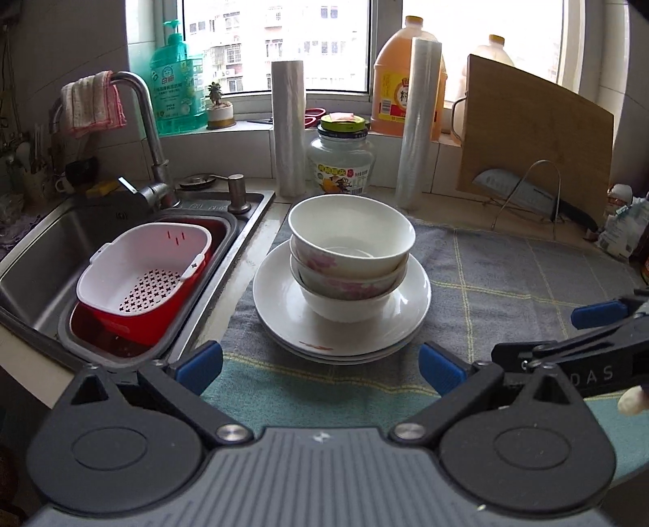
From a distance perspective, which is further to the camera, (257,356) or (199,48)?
(199,48)

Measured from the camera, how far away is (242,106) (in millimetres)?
619

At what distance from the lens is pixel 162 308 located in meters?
0.323

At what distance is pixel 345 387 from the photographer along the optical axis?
263mm

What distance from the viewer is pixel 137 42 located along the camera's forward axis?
44.1 cm

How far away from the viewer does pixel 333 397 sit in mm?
257

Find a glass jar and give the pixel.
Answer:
(341, 162)

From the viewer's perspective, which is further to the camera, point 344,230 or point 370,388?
point 344,230

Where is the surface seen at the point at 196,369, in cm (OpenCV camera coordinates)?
(-4.8, 3.7, 10.6)

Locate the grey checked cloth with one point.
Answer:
(507, 276)

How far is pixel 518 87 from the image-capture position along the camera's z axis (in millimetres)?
372

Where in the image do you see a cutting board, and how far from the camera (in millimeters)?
(536, 138), 398 millimeters

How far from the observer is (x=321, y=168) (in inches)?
18.33

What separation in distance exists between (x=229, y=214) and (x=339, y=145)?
21.6 cm

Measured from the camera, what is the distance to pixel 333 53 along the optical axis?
1.801 feet

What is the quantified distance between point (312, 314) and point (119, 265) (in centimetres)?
36.5

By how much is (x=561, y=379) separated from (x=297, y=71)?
1.657 feet

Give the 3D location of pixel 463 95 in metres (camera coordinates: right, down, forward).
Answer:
(0.261, -0.326, 0.445)

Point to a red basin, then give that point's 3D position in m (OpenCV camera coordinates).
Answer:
(138, 276), at (-0.327, 0.007, 0.472)

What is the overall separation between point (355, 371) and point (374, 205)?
0.164 m

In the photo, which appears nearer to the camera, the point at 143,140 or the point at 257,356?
the point at 257,356

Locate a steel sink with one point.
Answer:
(49, 243)
